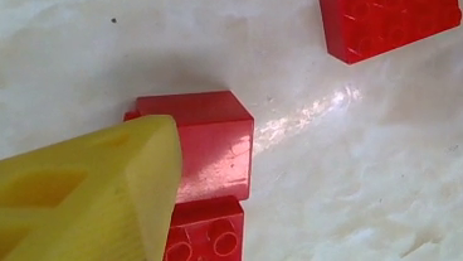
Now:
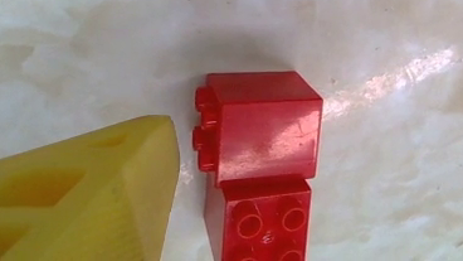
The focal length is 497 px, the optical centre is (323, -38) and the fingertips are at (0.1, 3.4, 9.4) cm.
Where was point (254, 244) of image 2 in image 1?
out of view
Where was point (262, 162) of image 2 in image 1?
[191, 186]
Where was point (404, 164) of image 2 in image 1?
[345, 178]
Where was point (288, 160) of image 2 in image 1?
[219, 183]
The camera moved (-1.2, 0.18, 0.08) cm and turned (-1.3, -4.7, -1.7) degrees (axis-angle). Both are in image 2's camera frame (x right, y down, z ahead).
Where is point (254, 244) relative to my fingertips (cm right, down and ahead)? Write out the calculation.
In image 1: out of view, so can't triangulate
Estimated depth ≈ 17.3 cm
Right of the camera = (x - centre x) · depth / focal length = (254 - 323) · 17.3 / 497 = -2.4 cm
Down from the camera = (y - centre y) · depth / focal length = (244 - (-38)) · 17.3 / 497 = 9.8 cm
From the fingertips = (right, down, depth) - fingertips = (-2.4, 9.8, 17.3) - (0.1, 3.4, 9.4) = (-2.5, 6.4, 7.9) cm
Is that point where the fingertips would close? no
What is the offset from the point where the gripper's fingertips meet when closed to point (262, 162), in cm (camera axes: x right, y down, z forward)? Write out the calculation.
In image 1: (191, 186)
Lens distortion: small
With the camera's turn undone = (191, 186) rotated by (1.3, 4.7, 1.7) degrees = (229, 165)
Shift in x = 229 - 262 = -33 px
Pixels from centre = 229 - 323 = -94 px
Depth = (focal length · move right - pixels from centre · move ahead) / shift = (497 · (-1.2) - (-94) · 0.08) / (-33) = (-596.4 - (-7.52)) / (-33) = -588.88 / (-33) = 17.8 cm
Right of the camera = (x - centre x) · depth / focal length = (262 - 323) · 17.8 / 497 = -2.2 cm
Down from the camera = (y - centre y) · depth / focal length = (162 - (-38)) · 17.8 / 497 = 7.2 cm
From the fingertips = (right, down, depth) - fingertips = (-2.2, 7.2, 17.8) - (0.1, 3.4, 9.4) = (-2.3, 3.8, 8.4) cm
Is that point where the fingertips would close? no
